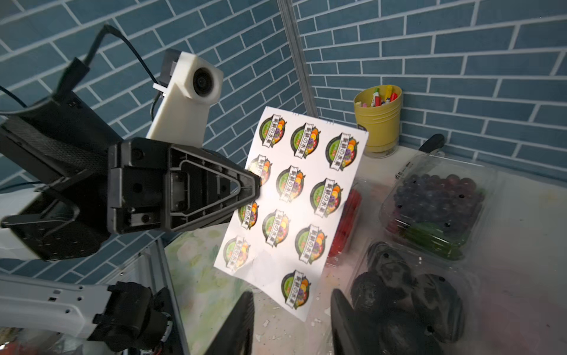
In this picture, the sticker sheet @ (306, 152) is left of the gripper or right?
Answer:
right
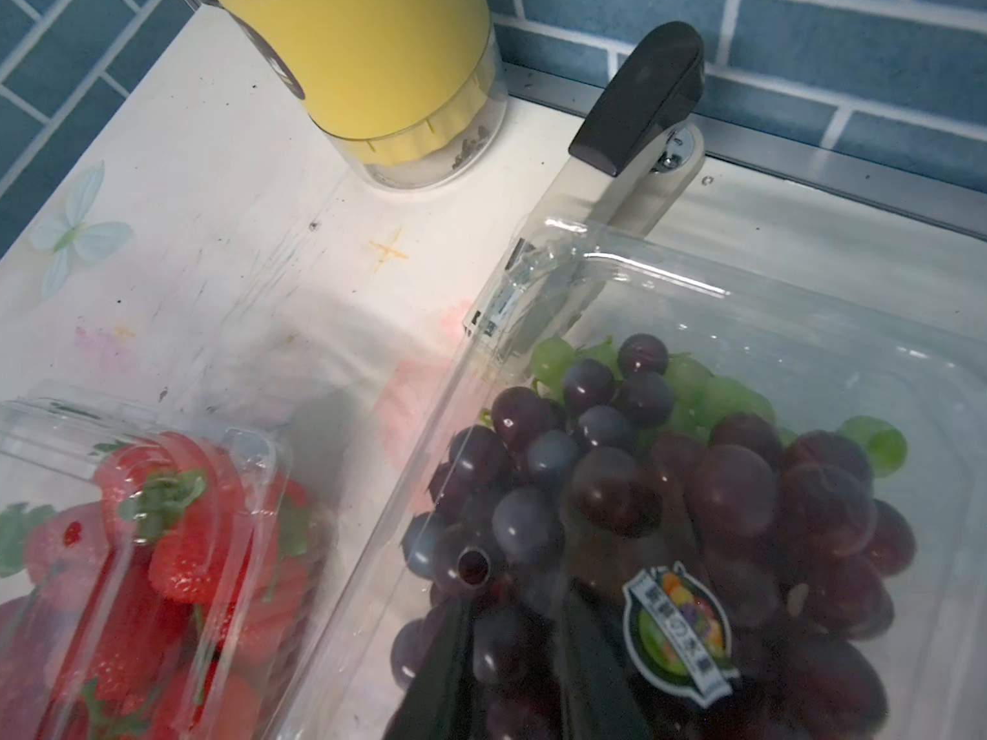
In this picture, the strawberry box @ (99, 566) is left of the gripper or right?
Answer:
left
